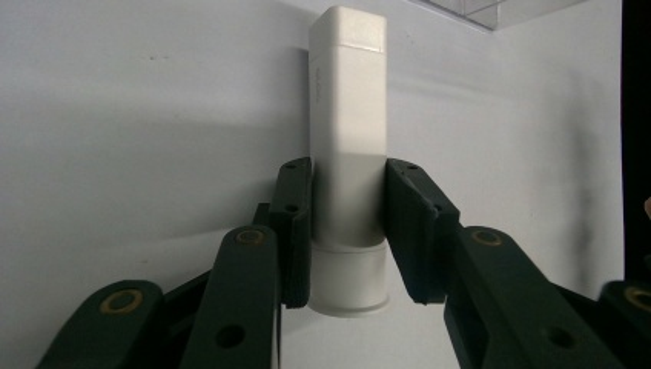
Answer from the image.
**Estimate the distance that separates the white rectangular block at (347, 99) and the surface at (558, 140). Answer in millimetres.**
I'd say 267 mm.

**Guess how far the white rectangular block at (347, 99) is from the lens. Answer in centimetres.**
It's about 9.4 cm away.

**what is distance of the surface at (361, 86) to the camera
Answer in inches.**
I'd say 3.7 in.

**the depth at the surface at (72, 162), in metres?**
Approximately 0.081 m.

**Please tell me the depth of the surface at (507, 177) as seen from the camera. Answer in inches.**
Approximately 8.7 in.

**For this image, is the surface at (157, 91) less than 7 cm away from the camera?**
Nope

